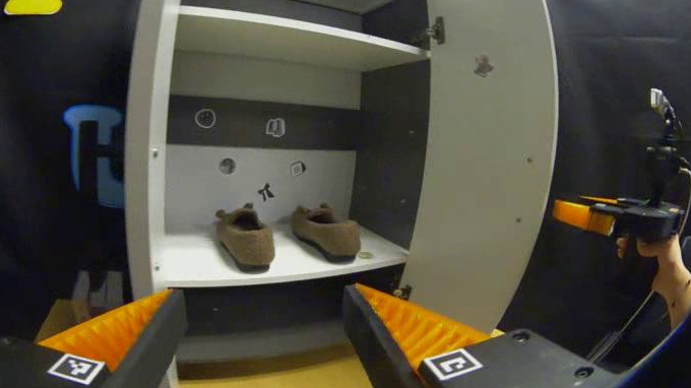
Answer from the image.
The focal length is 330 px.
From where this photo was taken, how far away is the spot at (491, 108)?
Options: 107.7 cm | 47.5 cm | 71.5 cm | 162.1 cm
47.5 cm
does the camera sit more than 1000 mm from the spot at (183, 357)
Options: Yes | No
No
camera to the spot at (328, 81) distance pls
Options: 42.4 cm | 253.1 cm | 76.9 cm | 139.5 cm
76.9 cm
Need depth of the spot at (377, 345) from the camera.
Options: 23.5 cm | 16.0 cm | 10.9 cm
10.9 cm
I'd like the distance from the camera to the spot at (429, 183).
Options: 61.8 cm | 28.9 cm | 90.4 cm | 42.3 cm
61.8 cm
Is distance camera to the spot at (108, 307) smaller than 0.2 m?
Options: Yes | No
No
